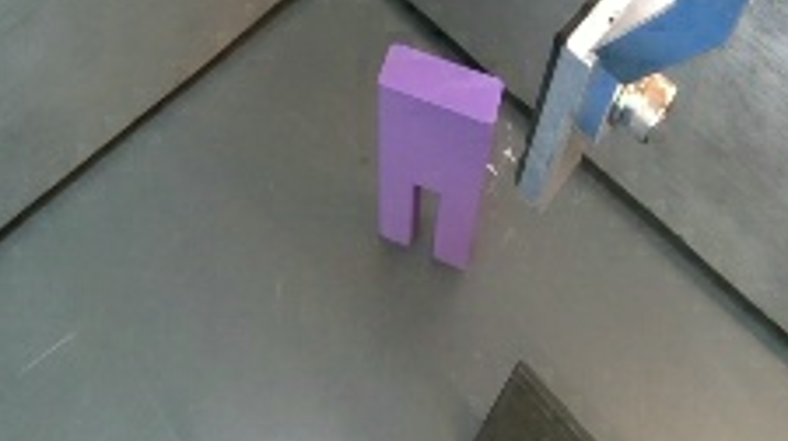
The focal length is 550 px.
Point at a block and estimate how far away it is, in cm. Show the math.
Pixel: (436, 117)
Opposite edges: (380, 147), (483, 166)
Apparent size = sqrt((483 - 380)^2 + (166 - 147)^2) = 105 px
Physical size: about 5.0 cm
Depth = focal length * physical size / apparent size = 550 * 5.0 / 105 = 26.2 cm
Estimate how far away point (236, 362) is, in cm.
28.6
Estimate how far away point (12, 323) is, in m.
0.296
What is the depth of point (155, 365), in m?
0.285
